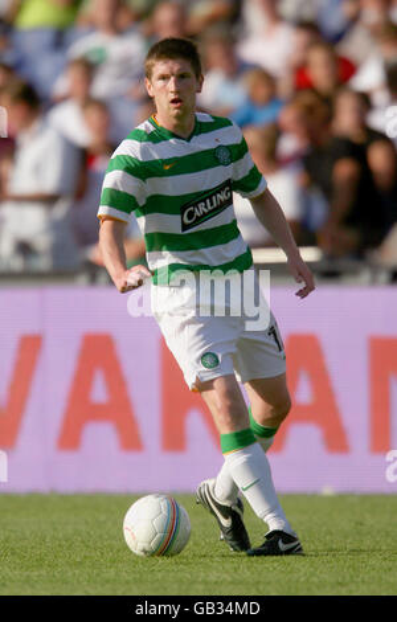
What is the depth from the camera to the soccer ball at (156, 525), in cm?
545.7
